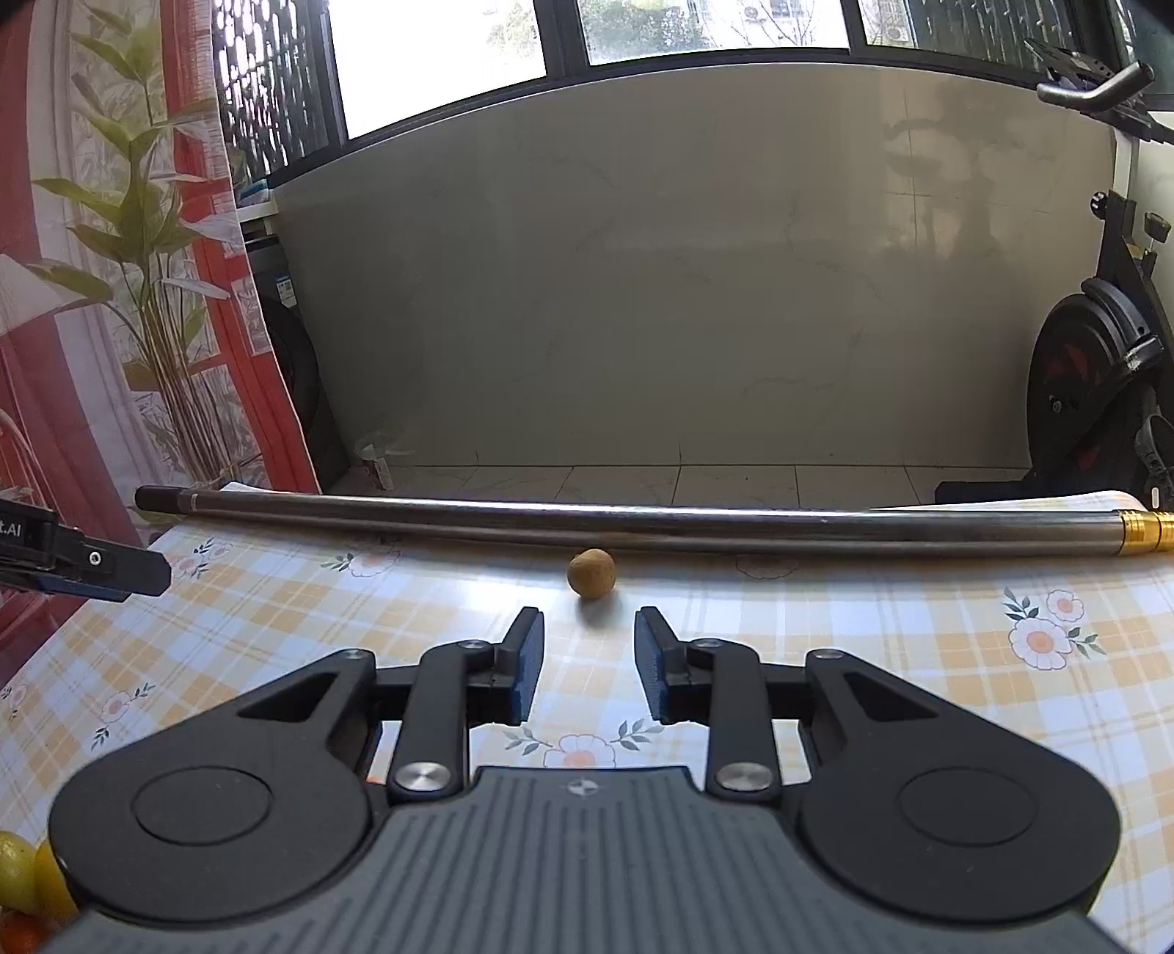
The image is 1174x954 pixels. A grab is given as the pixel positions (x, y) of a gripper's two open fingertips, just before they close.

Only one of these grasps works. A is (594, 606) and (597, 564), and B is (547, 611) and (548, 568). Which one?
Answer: A

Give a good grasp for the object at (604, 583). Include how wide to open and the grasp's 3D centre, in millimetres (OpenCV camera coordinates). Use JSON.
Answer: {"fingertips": [[563, 577], [626, 592]], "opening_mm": 41, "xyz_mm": [6, 56, 306]}

